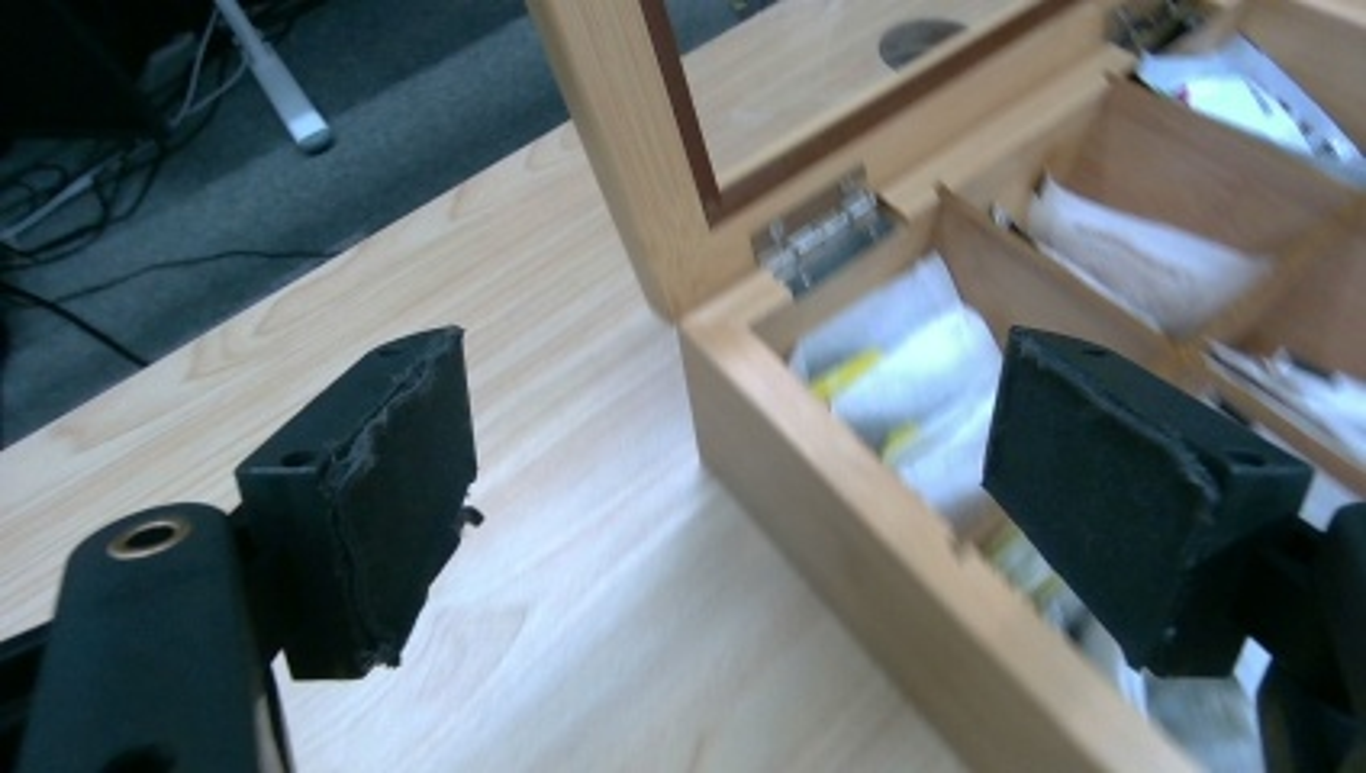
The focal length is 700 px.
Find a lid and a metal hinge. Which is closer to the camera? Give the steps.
Lid: pixel (836, 78), depth ≈ 33.2 cm
Metal hinge: pixel (823, 233), depth ≈ 18.1 cm
Depths: 18.1 < 33.2
Closer: metal hinge
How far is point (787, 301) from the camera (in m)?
0.171
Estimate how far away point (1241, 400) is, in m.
0.145
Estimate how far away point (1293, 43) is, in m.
0.219
